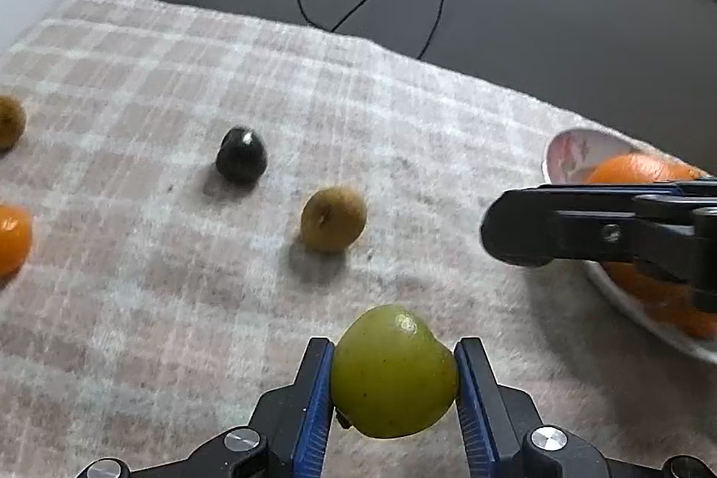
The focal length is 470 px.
To crop this photo so the dark fruit at x=242, y=157 stays in but the green fruit at x=394, y=372 is cut off, which side should I trim from, left or right?
Right.
If they were matching objects, which would take up more pixels in this wrist-camera shot, the green fruit at x=394, y=372 or the dark fruit at x=242, y=157?
The green fruit.
If the green fruit at x=394, y=372 got shoved toward the dark fruit at x=242, y=157, would it move to the right from the camera's view?
No.
Sliding a ruler held flat across the picture from its bottom edge upward, which of the brown fruit at x=332, y=218 or the green fruit at x=394, y=372 does the ruler reach first?
The green fruit.
